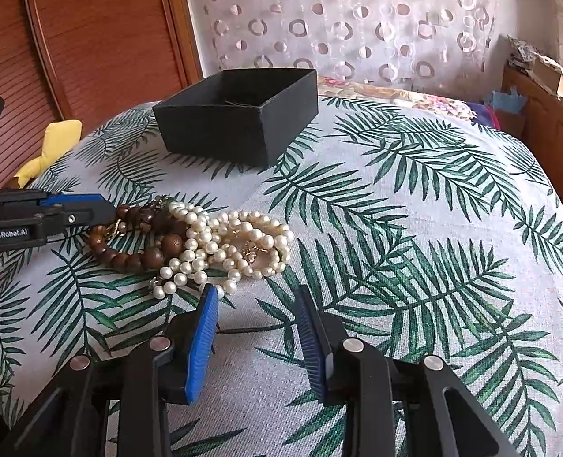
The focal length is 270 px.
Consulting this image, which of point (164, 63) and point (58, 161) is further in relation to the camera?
point (164, 63)

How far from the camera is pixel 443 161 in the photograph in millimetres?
218

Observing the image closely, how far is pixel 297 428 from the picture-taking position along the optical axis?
0.307 feet

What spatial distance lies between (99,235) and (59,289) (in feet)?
0.182

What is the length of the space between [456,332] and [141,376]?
0.143 metres

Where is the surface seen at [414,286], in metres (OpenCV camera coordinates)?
(0.075, 0.032, 0.137)

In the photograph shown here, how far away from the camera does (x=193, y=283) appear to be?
15.1 centimetres

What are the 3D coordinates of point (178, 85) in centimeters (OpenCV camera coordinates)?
(-51.7, -73.9, 118.7)

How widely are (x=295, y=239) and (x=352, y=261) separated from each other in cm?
3.8

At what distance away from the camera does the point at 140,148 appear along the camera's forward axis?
29.2 centimetres

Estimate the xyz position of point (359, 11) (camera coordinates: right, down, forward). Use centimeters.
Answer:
(58.7, -149.6, 138.8)

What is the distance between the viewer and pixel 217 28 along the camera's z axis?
68.31 inches

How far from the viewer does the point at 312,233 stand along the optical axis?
0.564 feet

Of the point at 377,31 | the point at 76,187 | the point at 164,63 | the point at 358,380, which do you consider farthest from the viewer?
the point at 377,31

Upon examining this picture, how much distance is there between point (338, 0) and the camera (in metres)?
1.369

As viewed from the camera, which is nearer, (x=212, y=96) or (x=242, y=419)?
(x=242, y=419)

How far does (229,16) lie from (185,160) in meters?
2.144

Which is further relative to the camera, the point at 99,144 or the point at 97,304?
the point at 99,144

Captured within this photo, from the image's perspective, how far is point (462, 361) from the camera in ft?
0.337

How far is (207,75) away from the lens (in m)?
2.078

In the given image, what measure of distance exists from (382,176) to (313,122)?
0.117 m

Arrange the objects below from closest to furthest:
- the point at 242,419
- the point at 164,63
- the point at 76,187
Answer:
the point at 242,419 → the point at 76,187 → the point at 164,63

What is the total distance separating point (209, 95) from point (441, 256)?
294 mm
